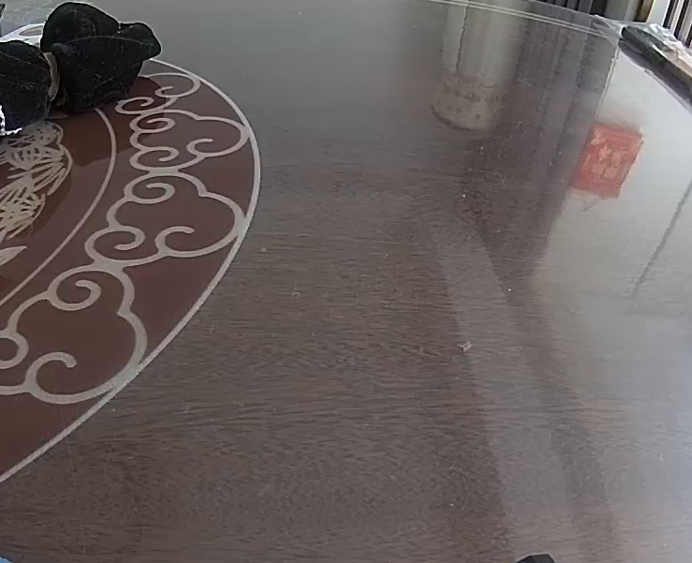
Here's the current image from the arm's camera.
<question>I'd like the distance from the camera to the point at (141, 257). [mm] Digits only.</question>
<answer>172</answer>
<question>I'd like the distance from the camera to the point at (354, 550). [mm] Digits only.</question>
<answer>113</answer>
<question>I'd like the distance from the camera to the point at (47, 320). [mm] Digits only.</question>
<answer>149</answer>
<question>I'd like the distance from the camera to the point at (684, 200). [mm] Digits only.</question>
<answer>256</answer>
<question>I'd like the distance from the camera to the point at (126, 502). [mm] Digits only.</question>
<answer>113</answer>
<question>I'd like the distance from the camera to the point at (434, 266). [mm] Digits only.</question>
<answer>185</answer>
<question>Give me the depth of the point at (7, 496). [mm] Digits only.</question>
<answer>109</answer>
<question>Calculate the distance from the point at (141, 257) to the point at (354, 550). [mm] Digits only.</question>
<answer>110</answer>
